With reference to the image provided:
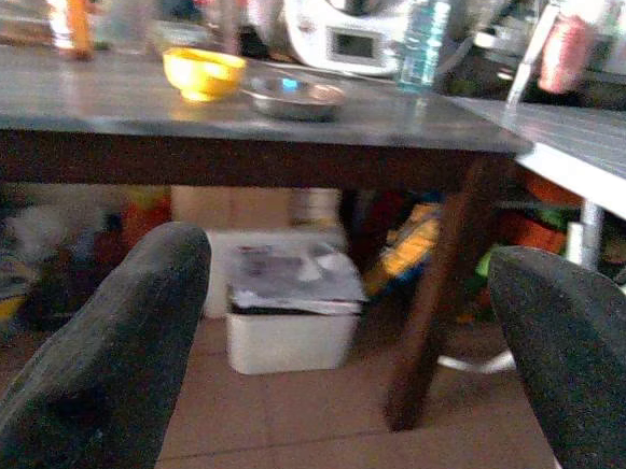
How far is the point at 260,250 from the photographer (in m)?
1.151

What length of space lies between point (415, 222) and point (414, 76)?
0.344 metres

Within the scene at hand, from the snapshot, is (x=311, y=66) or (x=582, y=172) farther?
(x=311, y=66)

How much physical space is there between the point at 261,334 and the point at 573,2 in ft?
3.692

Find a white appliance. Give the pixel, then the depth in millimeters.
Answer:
[349, 19], 955 millimeters

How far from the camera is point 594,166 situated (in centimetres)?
58.0

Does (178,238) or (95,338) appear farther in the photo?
(178,238)

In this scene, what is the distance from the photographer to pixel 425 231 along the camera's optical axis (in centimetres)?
104.5

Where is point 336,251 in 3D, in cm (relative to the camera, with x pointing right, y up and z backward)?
(6.4, -4.4, -116.8)

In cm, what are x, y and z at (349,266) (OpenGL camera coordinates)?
(9.3, -7.9, -109.9)

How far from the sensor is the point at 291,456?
953mm

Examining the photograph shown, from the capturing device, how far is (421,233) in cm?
105.2

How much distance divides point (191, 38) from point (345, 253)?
0.655 m

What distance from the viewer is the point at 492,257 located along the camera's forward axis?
0.335 ft

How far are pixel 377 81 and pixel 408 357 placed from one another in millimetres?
601

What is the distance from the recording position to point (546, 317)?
3.12 inches

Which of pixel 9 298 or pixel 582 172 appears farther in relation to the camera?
pixel 9 298

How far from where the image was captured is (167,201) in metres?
1.134
